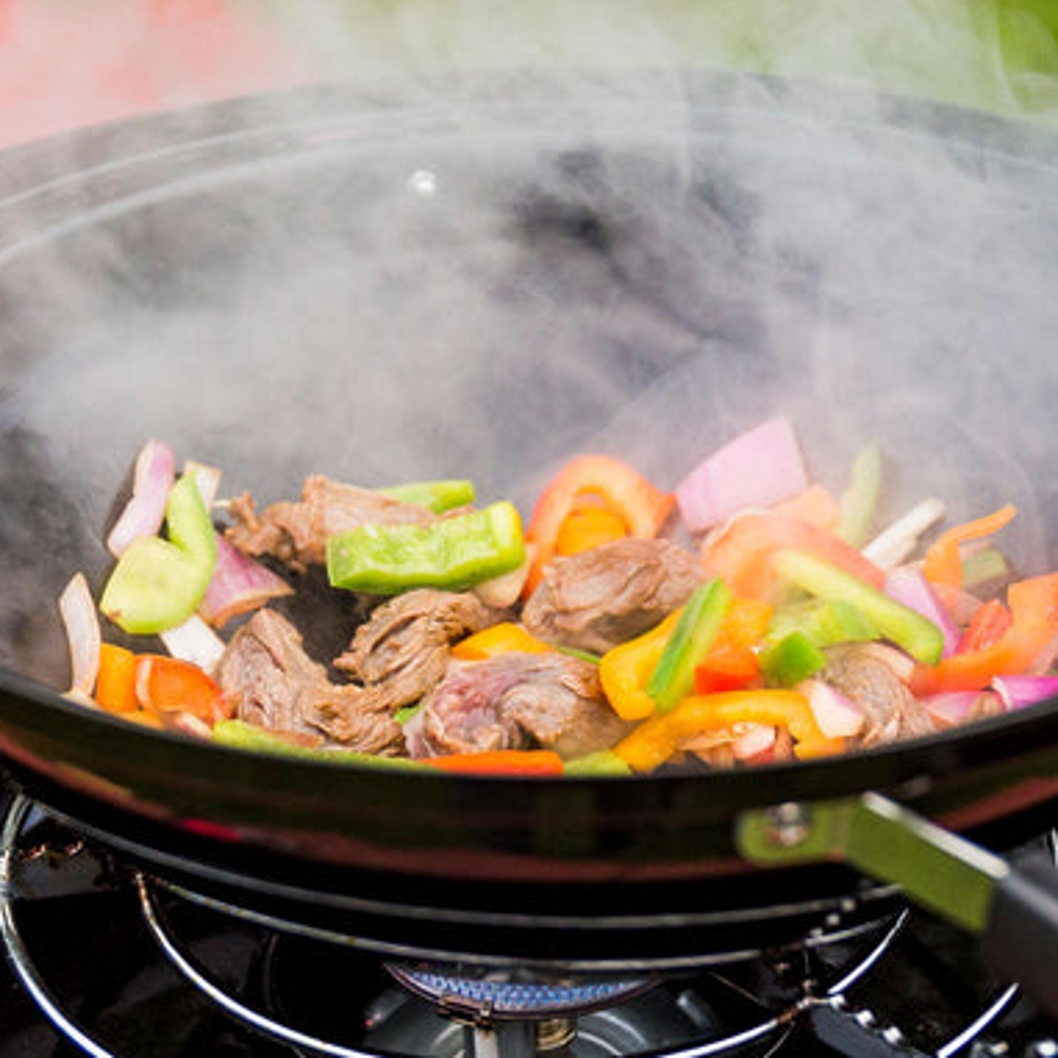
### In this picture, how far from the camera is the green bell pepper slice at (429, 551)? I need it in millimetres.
934

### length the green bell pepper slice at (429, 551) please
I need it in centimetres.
5.0

